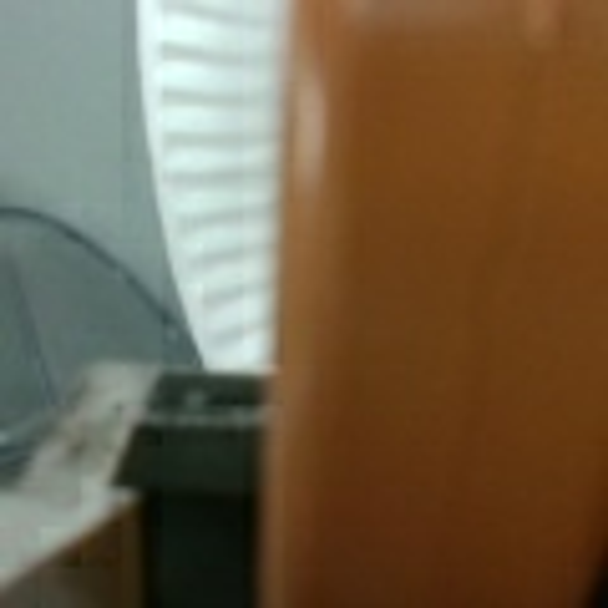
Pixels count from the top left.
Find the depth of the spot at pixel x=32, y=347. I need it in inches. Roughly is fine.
10 inches.
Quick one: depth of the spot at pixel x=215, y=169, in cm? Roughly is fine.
17 centimetres.
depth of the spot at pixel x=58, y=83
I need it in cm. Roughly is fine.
22 centimetres.
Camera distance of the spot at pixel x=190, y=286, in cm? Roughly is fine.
18 centimetres.
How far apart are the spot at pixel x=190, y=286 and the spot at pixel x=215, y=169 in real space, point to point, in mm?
28 millimetres.
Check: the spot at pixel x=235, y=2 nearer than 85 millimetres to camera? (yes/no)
No.
